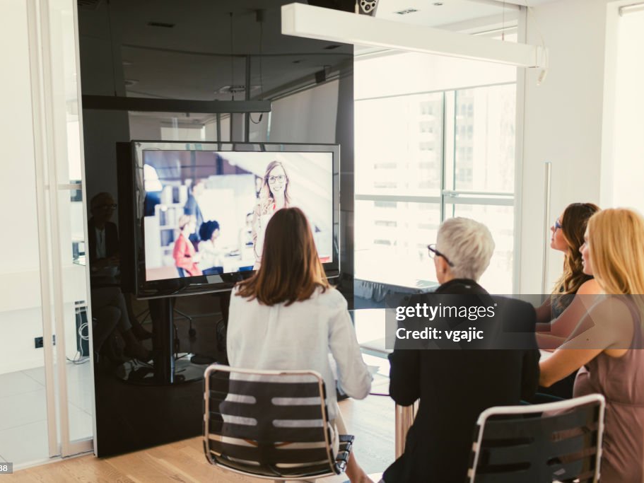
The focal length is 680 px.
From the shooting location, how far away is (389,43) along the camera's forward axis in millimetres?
2761

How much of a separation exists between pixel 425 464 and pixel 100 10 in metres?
2.76

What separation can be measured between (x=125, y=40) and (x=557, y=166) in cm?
327

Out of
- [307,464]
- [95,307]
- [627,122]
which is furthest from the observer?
[627,122]

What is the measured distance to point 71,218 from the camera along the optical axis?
12.0 ft

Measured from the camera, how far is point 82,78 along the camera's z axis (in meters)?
3.46

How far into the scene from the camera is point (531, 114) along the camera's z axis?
17.5ft

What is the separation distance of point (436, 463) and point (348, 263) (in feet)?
8.94

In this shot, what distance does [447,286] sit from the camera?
6.72 ft

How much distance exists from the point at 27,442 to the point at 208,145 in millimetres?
1998

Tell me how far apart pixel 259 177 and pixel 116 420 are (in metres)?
1.61

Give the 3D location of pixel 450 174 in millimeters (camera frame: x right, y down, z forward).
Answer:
(1391, -726, 7324)

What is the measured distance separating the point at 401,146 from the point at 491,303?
5.96m

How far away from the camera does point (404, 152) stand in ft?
25.4

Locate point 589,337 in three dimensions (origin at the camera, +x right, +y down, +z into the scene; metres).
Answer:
(0.87, 0.31, 2.21)

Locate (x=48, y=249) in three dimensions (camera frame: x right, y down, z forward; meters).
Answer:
(-1.46, 0.04, 3.58)

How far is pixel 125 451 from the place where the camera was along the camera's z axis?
375 centimetres

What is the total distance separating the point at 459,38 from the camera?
310cm

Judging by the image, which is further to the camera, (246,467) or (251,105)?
(251,105)

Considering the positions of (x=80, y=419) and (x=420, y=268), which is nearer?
(x=80, y=419)

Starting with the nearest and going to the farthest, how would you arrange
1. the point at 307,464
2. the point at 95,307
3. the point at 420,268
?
the point at 307,464
the point at 95,307
the point at 420,268

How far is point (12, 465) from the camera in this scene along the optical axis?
3.54 metres

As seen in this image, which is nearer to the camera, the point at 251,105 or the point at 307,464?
the point at 307,464
